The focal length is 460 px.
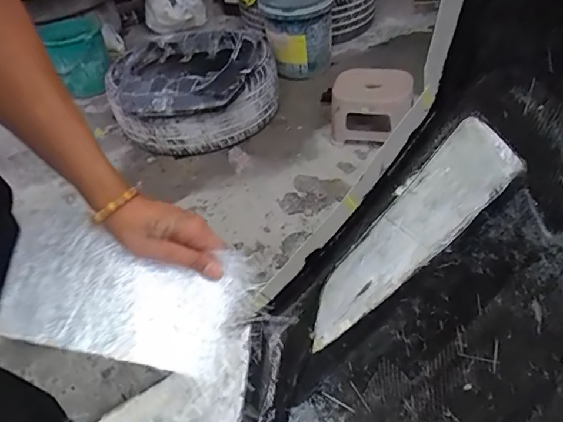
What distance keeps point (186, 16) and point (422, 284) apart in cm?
217.2

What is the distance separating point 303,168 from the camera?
1.490 m

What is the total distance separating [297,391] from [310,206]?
0.754 m

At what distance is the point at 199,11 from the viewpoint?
8.192 ft

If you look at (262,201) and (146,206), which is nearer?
(146,206)

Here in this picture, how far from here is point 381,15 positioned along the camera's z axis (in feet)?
8.326

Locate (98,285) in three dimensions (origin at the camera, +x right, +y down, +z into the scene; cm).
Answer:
(-18.3, 7.5, 47.1)

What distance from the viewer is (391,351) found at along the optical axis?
23.30 inches

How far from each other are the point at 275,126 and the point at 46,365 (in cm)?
105.8

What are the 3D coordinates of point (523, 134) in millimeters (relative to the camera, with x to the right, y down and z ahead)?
(300, -94, 544)

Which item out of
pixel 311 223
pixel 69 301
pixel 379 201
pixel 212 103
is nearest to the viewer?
pixel 69 301

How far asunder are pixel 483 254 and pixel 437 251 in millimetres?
56

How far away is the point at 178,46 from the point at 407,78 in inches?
33.19

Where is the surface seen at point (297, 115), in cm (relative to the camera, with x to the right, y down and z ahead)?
(6.8, -38.5, 183.4)

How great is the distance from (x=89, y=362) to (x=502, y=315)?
87.7 centimetres

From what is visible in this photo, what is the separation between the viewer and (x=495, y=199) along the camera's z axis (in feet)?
1.726

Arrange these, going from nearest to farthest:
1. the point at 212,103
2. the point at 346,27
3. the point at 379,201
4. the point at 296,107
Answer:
the point at 379,201 < the point at 212,103 < the point at 296,107 < the point at 346,27

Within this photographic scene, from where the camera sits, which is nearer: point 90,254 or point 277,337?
point 90,254

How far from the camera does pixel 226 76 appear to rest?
1487 millimetres

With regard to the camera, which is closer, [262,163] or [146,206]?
[146,206]

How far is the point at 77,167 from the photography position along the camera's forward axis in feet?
1.475

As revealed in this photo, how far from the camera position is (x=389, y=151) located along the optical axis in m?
0.736

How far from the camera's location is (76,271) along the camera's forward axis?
482mm
